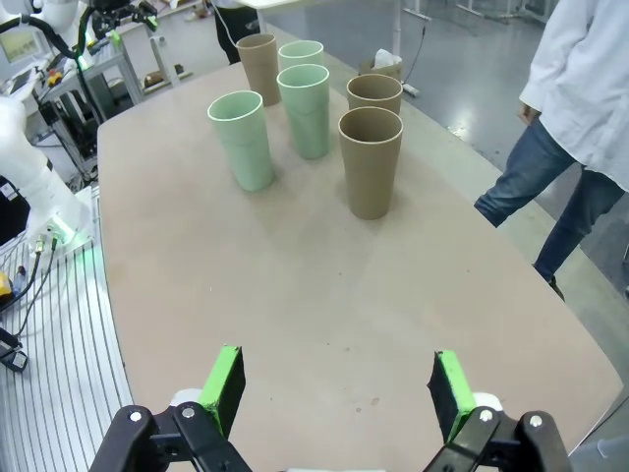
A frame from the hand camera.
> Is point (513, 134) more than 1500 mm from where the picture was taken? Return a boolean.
true
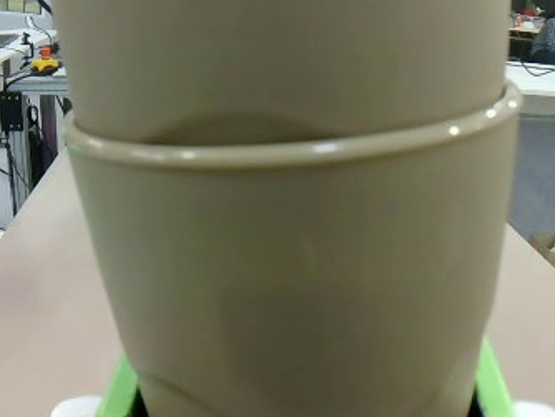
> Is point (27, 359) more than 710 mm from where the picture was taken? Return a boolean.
false
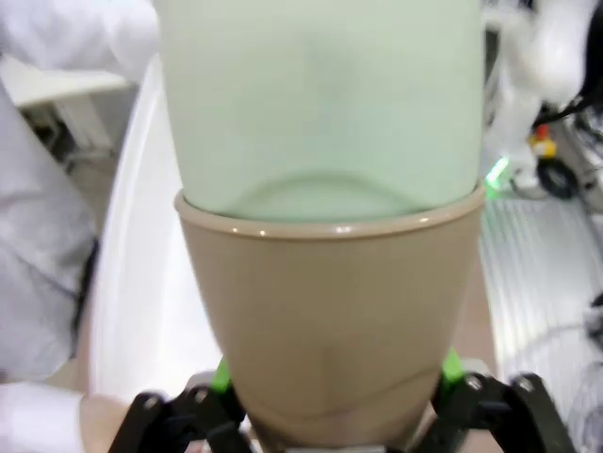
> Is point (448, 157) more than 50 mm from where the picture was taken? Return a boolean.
true
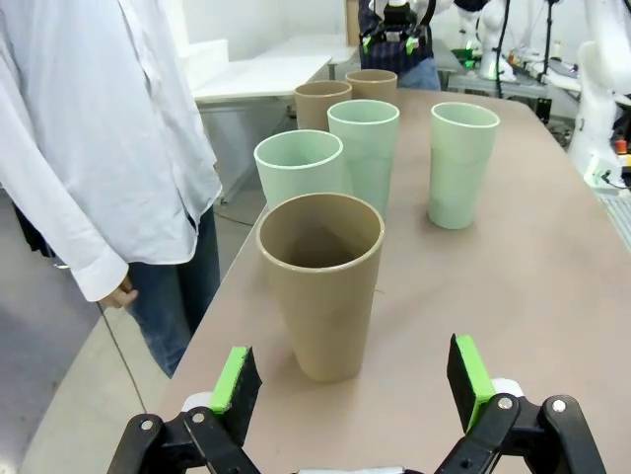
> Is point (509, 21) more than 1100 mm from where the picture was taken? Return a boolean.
true
